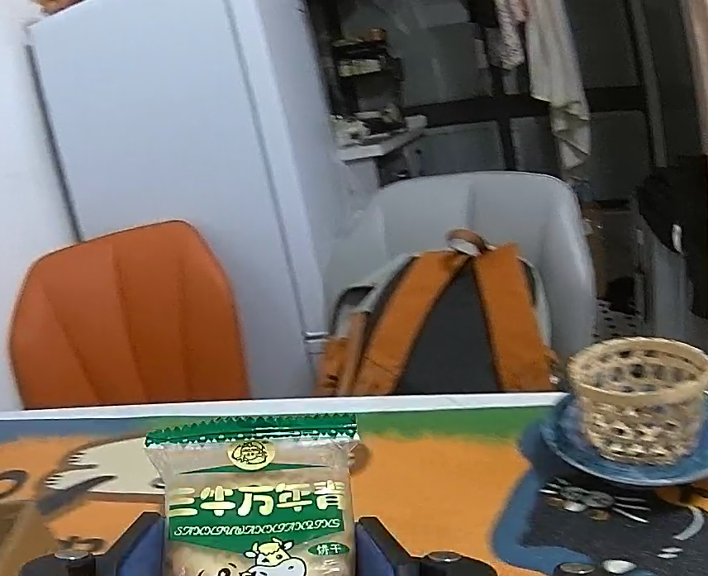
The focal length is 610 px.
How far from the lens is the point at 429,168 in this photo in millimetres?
3150

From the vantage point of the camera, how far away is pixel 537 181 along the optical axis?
0.931 meters

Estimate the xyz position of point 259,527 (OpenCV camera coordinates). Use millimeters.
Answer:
(-19, 50, 122)

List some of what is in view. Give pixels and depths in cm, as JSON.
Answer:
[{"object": "green-and-white cow-printed snack packet", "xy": [258, 538], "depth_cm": 12.0}]

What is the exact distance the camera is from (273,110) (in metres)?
1.149

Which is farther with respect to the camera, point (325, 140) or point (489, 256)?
point (325, 140)

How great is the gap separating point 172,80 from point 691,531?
114.6cm

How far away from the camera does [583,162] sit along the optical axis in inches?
98.48

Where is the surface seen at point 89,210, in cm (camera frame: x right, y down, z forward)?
(-56.8, -18.3, 126.0)

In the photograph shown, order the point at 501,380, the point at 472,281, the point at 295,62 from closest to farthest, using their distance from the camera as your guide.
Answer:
1. the point at 501,380
2. the point at 472,281
3. the point at 295,62

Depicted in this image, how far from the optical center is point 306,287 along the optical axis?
1.241 m

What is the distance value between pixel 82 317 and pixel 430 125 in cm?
241.6

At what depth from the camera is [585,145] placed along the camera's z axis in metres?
2.430

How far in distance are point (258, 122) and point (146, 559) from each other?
112.5 cm

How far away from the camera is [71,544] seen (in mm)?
438

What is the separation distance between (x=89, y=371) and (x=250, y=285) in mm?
372

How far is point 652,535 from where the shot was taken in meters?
0.357

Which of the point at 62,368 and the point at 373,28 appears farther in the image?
the point at 373,28
